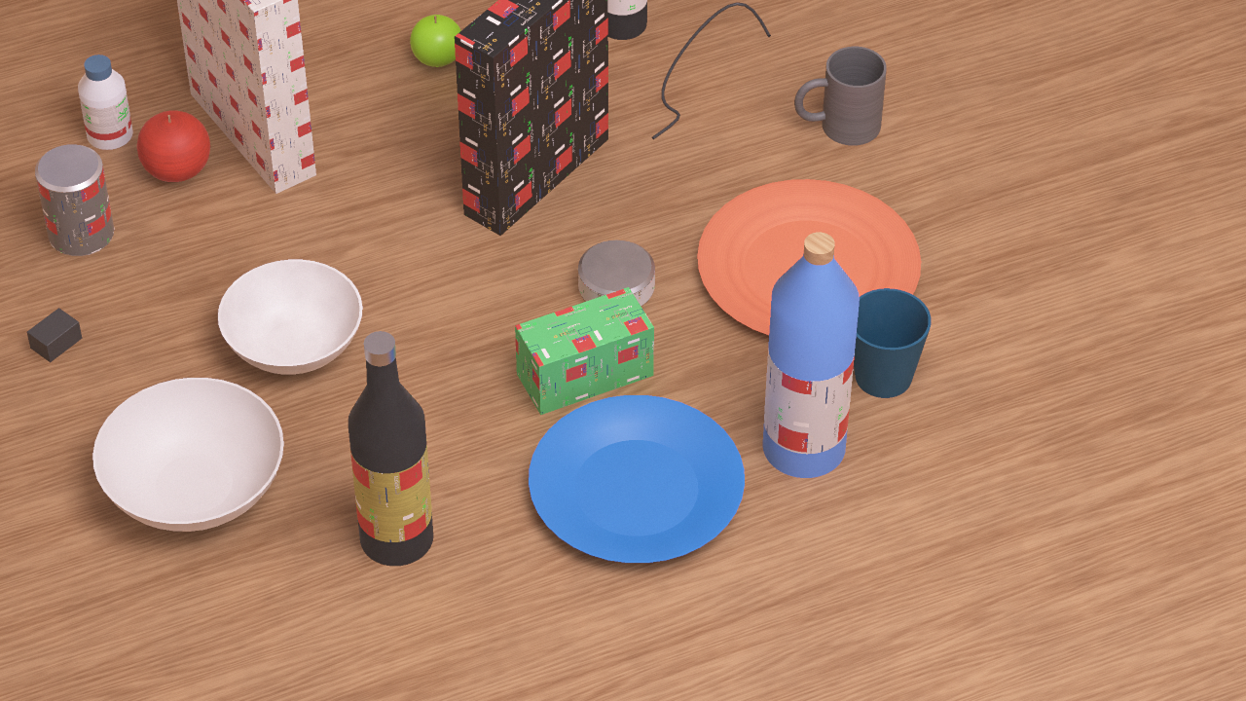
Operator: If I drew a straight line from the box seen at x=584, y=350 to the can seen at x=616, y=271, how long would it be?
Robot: That's roughly 0.5 ft.
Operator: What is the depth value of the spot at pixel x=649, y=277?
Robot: The camera is 10.6 ft from the spot at pixel x=649, y=277.
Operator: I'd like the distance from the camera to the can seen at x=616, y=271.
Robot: It's roughly 10.6 ft from the lens.
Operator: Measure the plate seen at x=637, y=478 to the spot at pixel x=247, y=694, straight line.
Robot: Estimated: 1.5 ft.
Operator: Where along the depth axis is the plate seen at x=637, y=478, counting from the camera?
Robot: Somewhere near 10.1 ft.
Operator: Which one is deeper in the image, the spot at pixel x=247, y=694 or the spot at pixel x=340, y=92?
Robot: The spot at pixel x=340, y=92 is deeper.
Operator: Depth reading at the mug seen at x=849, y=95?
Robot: Its depth is about 11.0 ft.
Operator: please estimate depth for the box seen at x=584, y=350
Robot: Somewhere near 10.2 ft.
